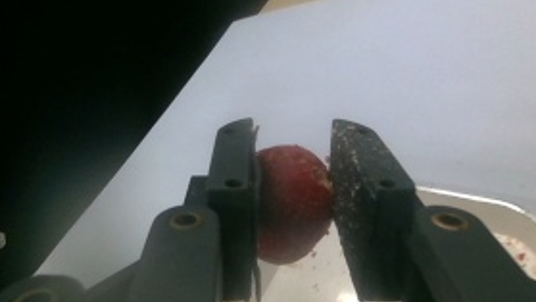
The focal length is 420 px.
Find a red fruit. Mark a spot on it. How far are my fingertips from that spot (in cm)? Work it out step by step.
Where the fingertips would meet: pixel (288, 152), depth ~ 11.2 cm
Red fruit: pixel (296, 185), depth ~ 9.8 cm
Ahead = object depth - fingertip depth = 9.8 - 11.2 = -1.4 cm
Right of the fingertips ~ 0.1 cm
Down from the fingertips ~ 0.7 cm
Straight-line distance = sqrt(ahead**2 + right**2 + down**2) = sqrt((-1.4)**2 + 0.1**2 + 0.7**2) = 1.6 cm
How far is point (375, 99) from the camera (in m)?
0.30
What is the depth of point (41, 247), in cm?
106.4
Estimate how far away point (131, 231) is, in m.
0.41
